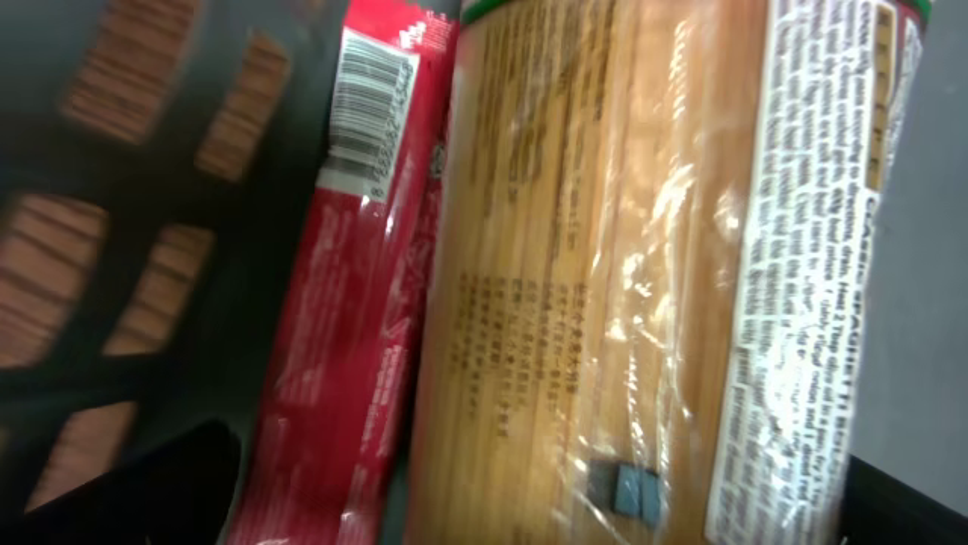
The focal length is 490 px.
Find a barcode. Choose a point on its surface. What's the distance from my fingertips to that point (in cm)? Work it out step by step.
Where the fingertips would meet: at (481, 448), depth ≈ 9.5 cm
Barcode: at (378, 68), depth ≈ 8.8 cm
Ahead = object depth - fingertip depth = 8.8 - 9.5 = -0.7 cm
Right of the fingertips ≈ -1.8 cm
Down from the fingertips ≈ -7.0 cm
Total distance = sqrt(ahead^2 + right^2 + down^2) = sqrt((-0.7)^2 + (-1.8)^2 + (-7.0)^2) = 7.3 cm
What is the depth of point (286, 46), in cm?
9.4
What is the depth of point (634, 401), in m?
0.060
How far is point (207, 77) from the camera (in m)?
0.085
